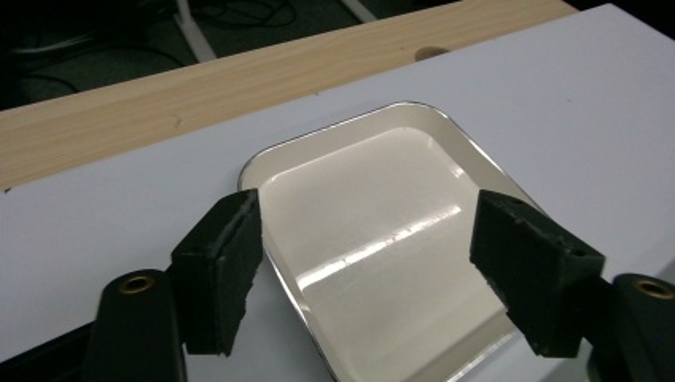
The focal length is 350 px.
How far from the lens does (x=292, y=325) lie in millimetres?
174

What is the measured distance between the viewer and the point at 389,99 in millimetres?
276

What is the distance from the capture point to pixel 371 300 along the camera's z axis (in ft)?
0.606

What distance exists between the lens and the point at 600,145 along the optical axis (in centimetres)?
26.9

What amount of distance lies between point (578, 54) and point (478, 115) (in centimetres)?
16.0

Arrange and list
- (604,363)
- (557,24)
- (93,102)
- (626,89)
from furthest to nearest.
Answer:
(557,24) > (626,89) > (93,102) > (604,363)

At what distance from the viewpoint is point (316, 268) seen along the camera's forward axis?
0.629 feet

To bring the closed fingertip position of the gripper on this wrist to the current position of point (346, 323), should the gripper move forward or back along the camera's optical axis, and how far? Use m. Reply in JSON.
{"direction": "forward", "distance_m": 0.064}

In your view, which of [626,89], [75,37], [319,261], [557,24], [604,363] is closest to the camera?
[604,363]

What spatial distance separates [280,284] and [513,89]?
0.256 meters

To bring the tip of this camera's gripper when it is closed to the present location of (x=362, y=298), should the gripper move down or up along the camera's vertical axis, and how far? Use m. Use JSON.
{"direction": "down", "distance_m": 0.051}

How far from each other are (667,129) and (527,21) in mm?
188

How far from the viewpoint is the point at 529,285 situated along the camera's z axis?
0.251 ft

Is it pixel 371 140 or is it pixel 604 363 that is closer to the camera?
pixel 604 363

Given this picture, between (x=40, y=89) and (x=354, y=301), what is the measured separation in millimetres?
1358

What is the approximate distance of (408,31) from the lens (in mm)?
359

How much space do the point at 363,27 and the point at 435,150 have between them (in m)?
0.185

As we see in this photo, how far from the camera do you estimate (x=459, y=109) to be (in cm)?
27.8

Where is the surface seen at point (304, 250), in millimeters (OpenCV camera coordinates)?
(-18, 35, 197)

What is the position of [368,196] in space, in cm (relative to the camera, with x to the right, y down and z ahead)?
(2.1, 0.4, 22.2)

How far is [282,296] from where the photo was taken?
0.182 metres

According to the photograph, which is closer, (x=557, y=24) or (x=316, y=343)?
(x=316, y=343)

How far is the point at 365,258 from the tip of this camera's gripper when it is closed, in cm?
9.1

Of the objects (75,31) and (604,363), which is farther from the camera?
(75,31)

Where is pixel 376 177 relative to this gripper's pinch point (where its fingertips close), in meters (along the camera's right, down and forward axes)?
(0.016, -0.015, 0.119)

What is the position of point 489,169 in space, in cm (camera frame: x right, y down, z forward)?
(10.0, -1.4, 22.5)

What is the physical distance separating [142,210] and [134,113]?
0.098 meters
